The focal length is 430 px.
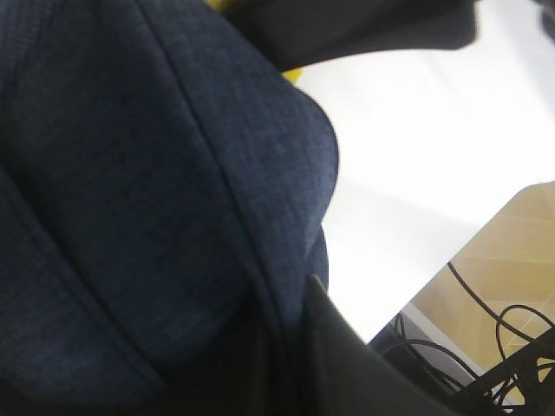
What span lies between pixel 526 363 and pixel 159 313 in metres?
0.578

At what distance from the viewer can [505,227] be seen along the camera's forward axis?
1341 millimetres

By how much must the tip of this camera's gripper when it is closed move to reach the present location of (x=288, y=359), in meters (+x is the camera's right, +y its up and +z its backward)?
(0.000, 0.001, 0.030)

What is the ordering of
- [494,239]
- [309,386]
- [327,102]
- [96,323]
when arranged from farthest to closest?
[494,239], [327,102], [96,323], [309,386]

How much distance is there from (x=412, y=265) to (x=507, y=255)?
113.9 cm

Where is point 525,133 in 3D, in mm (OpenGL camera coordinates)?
(249, 60, -432)

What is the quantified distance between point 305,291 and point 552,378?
0.531 m

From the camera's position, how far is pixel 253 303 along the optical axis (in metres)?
0.090

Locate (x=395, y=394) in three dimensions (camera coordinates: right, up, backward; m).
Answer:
(0.018, -0.031, -0.066)

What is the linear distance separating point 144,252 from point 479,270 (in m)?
1.403

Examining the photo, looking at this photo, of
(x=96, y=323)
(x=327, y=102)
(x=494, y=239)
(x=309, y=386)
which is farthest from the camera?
(x=494, y=239)

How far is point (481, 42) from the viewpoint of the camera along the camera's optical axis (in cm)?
40.3

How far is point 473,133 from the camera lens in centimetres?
40.8

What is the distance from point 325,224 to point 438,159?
0.128m

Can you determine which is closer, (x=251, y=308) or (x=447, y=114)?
(x=251, y=308)

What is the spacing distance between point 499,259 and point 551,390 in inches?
36.89

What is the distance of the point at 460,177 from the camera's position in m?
0.406

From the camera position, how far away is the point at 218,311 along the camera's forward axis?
0.094 metres

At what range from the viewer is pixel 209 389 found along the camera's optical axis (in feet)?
0.221

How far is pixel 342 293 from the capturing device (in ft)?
1.205

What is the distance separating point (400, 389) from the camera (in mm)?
69

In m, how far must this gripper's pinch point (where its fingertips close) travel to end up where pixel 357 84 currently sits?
0.278

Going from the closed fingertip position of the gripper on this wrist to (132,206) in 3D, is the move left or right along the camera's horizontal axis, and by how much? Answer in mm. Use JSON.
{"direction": "left", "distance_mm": 34}

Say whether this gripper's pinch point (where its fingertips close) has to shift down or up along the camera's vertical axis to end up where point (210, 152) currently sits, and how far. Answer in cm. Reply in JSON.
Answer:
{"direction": "up", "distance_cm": 4.4}

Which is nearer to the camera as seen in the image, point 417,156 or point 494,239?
point 417,156

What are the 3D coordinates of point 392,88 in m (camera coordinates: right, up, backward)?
(0.100, 0.091, -0.371)

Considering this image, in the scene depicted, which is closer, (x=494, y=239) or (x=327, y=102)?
(x=327, y=102)
